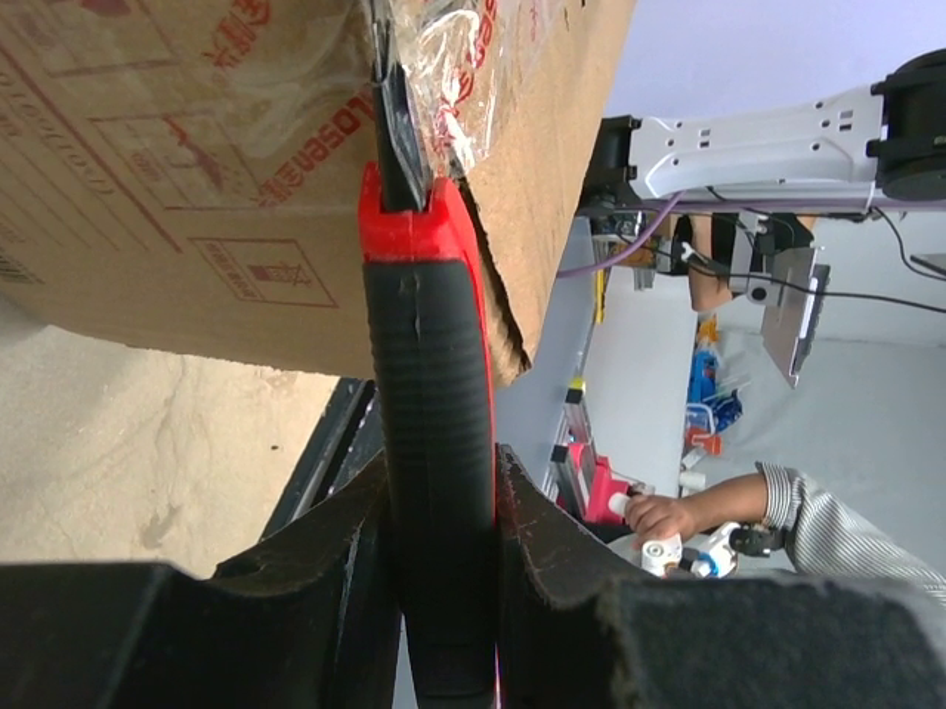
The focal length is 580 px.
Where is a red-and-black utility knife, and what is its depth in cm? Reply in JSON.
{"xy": [419, 235], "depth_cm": 7.2}
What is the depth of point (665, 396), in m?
2.75
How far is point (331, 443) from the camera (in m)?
0.39
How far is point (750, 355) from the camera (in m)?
3.12
